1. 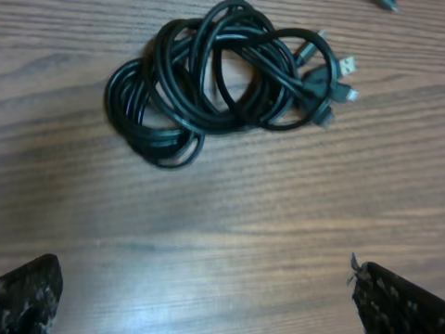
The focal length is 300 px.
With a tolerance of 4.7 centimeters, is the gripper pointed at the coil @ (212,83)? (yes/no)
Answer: yes
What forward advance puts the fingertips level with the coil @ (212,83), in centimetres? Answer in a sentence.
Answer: The forward distance from the fingertips along the tool axis to the coil @ (212,83) is 14.2 centimeters.
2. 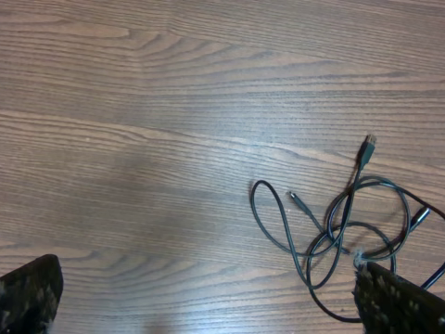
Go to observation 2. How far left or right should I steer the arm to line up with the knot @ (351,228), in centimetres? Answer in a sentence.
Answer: The lateral shift required before the jaws line up with the knot @ (351,228) is 18.6 centimeters to the right.
